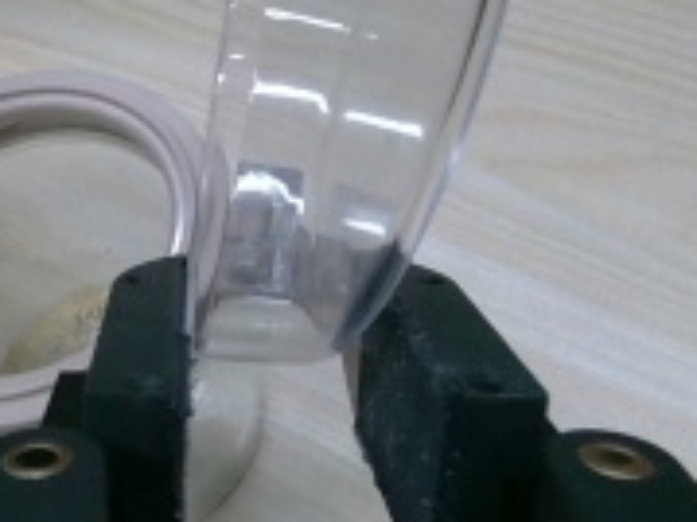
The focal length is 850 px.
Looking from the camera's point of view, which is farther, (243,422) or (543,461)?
(243,422)

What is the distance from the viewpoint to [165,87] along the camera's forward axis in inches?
11.45

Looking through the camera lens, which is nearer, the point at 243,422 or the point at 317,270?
the point at 317,270

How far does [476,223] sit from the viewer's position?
0.262 m

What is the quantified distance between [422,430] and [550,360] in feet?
0.536

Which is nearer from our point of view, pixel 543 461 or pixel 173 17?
pixel 543 461

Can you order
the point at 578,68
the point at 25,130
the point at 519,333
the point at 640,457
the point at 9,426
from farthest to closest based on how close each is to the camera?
1. the point at 578,68
2. the point at 519,333
3. the point at 25,130
4. the point at 9,426
5. the point at 640,457

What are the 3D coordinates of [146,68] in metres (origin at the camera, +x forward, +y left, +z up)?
(0.296, 0.073, 0.069)

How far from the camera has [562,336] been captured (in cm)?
24.3

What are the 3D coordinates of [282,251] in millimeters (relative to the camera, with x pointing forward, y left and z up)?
(83, 7, 1)

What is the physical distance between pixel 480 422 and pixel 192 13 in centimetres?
26.5

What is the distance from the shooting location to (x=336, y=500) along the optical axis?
21.9 cm

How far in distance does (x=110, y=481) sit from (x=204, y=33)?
0.254 m

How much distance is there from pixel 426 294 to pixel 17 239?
0.194m

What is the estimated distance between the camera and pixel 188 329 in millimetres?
87

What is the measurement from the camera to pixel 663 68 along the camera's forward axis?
293 millimetres

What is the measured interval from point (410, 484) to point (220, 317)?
0.083ft

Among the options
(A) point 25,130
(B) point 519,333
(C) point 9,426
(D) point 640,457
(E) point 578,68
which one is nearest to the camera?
(D) point 640,457

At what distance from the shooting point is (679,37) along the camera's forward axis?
299mm

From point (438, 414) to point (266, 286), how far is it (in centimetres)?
2.0

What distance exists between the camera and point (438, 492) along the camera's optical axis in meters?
0.080

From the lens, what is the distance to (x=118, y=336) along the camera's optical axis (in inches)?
3.30

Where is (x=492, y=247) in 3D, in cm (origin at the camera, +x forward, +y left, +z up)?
(25.8, -4.1, 0.4)
